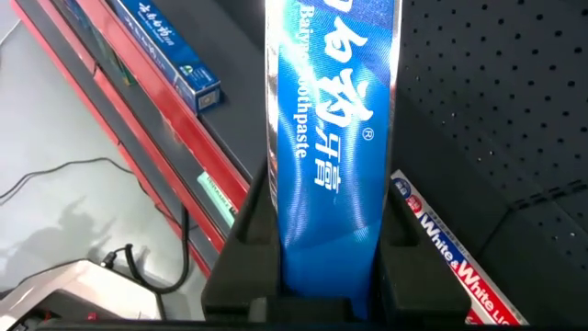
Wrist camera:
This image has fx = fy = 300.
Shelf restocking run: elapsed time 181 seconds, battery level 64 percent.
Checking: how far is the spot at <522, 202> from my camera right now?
It's roughly 16.9 inches from the lens.
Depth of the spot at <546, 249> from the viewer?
Somewhere near 16.6 inches.
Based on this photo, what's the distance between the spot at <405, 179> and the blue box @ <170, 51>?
Close to 12.3 inches.
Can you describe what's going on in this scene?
A dark gripper is holding a blue toothpaste package up close to the camera, in front of a black shelf with a perforated back. Other boxes sit on the shelving, including a red and white one on the right and a blue one at the upper left. Red shelf edges run diagonally on the left, with a pale floor and a black cable beyond them.
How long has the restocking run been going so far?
181 seconds
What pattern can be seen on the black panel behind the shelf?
Rows of small round holes
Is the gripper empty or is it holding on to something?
It is holding something between its fingers.
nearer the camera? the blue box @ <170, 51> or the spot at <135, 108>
The blue box @ <170, 51>, it seems.
